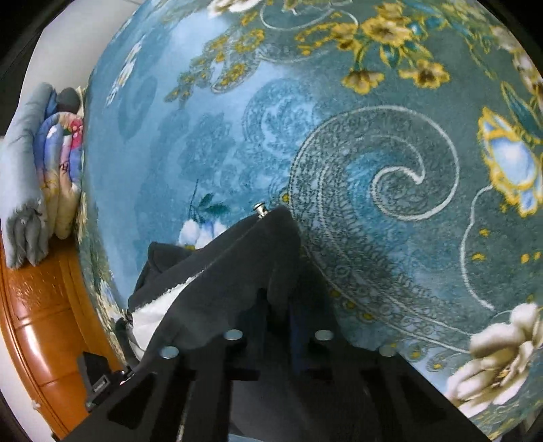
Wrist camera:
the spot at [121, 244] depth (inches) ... 12.2
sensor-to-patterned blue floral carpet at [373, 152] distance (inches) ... 5.2
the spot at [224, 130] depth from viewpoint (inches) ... 7.0
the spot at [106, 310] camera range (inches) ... 18.2
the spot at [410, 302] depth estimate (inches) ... 5.3
